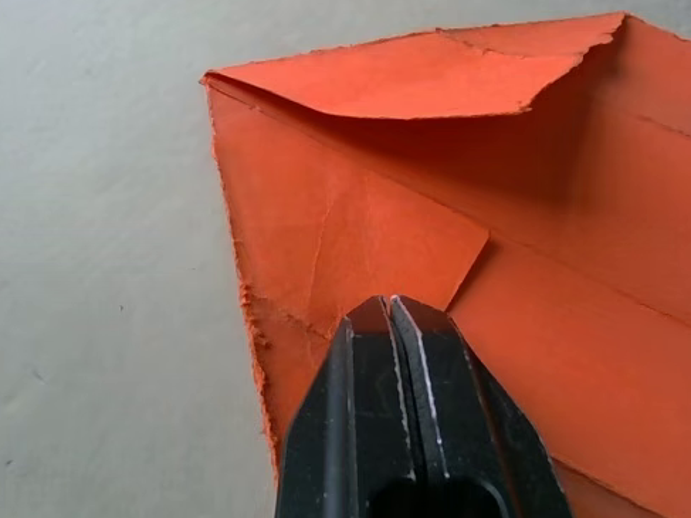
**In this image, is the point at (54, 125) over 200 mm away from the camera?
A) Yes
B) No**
B)

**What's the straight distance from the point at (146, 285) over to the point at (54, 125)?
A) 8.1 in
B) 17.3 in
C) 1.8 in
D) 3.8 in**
C)

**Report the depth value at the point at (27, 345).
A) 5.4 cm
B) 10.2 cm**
B)

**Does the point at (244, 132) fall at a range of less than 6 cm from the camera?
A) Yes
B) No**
B)

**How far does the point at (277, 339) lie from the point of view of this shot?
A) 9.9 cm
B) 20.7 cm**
A)

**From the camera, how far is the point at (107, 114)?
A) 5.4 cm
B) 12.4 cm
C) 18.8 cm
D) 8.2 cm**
B)

